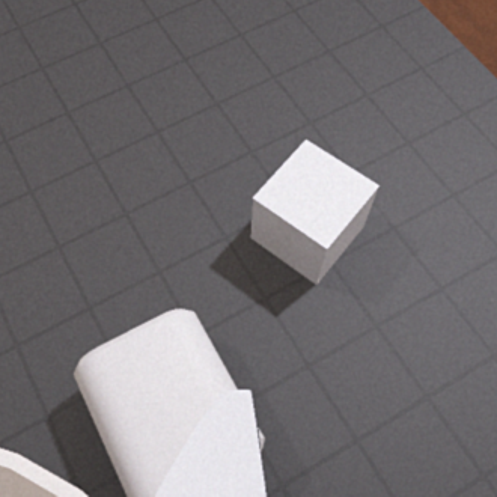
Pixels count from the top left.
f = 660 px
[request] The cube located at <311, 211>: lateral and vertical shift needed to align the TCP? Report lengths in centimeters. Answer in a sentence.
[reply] Adjust 0.0 centimetres to the left and 0.8 centimetres up.
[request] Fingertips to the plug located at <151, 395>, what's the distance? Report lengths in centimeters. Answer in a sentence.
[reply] It's 6.8 centimetres.
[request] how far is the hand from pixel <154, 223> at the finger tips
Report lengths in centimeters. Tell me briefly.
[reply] My estimate: 11.8 centimetres.
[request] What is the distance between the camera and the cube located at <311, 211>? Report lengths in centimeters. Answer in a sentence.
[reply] Its depth is about 18.9 centimetres.
